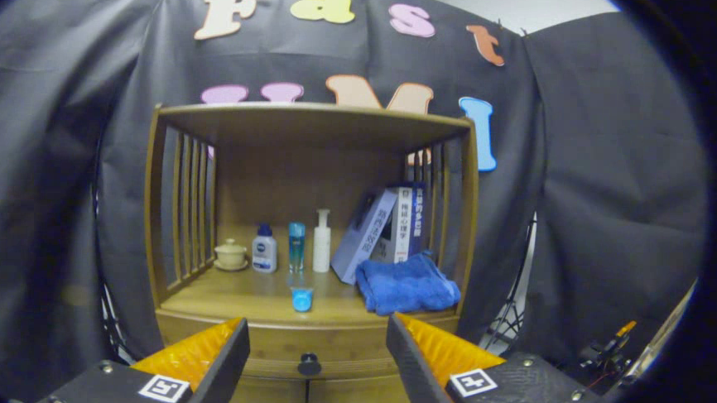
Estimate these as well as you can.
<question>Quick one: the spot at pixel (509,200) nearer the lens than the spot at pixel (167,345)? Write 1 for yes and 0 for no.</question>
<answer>0</answer>
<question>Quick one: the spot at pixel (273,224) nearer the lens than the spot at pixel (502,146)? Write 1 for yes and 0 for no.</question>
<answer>1</answer>
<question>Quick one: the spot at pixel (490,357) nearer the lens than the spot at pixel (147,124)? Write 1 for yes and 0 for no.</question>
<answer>1</answer>
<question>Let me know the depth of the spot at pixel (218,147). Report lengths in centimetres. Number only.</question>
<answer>66.8</answer>
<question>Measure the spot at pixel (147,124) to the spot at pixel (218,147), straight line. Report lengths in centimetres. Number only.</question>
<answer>27.3</answer>
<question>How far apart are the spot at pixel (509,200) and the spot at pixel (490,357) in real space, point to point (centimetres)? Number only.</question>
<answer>100.7</answer>
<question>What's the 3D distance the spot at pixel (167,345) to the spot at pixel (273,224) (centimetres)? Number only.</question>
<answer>46.9</answer>
